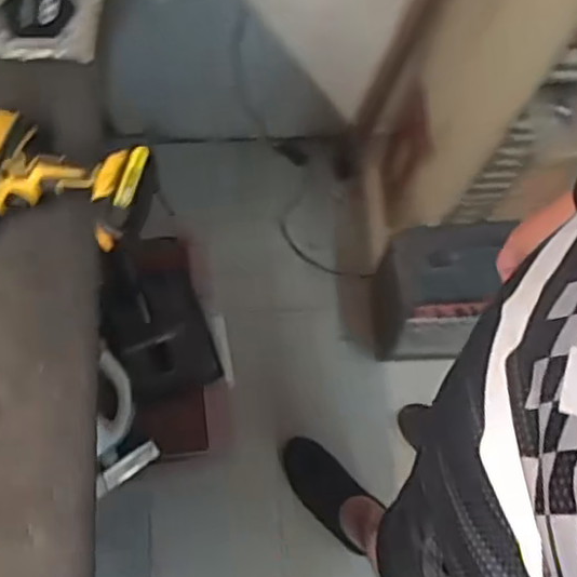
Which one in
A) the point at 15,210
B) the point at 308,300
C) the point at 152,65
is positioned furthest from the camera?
the point at 308,300

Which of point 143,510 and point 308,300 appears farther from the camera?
point 308,300

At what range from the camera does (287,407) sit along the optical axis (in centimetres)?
149.0

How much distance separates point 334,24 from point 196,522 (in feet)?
3.301

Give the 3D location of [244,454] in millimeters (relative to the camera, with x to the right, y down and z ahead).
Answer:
(-96, 352, 1466)

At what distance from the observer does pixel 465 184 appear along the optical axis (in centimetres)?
118.9

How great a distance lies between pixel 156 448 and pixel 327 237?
2.292 ft

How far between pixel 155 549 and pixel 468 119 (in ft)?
3.217

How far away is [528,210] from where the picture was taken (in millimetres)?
1211

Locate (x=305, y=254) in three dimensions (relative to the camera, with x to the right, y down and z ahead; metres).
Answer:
(0.032, -0.074, 1.542)

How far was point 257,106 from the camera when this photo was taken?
153.9 cm

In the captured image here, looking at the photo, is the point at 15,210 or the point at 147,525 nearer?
the point at 15,210

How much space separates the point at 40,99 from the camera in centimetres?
135.3

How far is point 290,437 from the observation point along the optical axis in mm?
1491

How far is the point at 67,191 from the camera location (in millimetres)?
718

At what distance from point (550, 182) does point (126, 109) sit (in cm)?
82.9

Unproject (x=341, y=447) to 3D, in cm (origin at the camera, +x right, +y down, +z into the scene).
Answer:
(10.8, 33.7, 148.7)

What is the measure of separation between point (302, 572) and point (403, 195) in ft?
2.613

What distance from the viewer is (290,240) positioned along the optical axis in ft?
5.087

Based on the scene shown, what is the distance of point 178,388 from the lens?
1037mm

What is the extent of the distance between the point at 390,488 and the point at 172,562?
473mm

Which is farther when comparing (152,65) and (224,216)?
(224,216)

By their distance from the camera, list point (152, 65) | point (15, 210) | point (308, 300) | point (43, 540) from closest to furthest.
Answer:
point (43, 540), point (15, 210), point (152, 65), point (308, 300)
